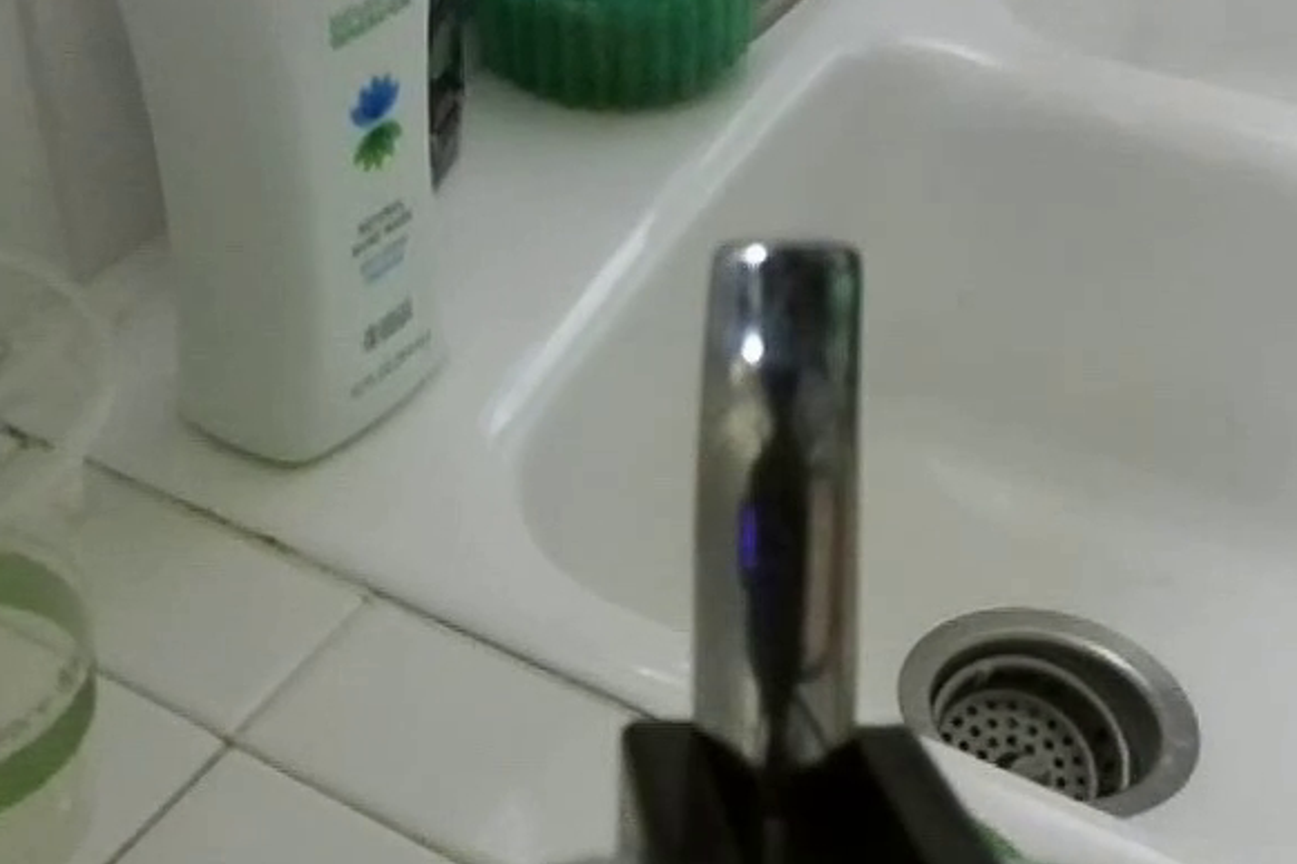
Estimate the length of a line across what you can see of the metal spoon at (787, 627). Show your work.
Real span ≈ 1.6 cm
Endpoints: (695, 626), (854, 629)
Span in the image = √((854 - 695)² + (629 - 626)²) = 159 px
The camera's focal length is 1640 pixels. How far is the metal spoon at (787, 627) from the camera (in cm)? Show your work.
Depth = focal length × real span / span in the image = 1640 × 1.6 / 159 = 16.5 cm
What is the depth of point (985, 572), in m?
0.691
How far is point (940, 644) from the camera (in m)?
0.673
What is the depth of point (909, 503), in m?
0.715
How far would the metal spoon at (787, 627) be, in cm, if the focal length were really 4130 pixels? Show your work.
Depth = focal length × real span / span in the image = 4130 × 1.6 / 159 = 41.6 cm
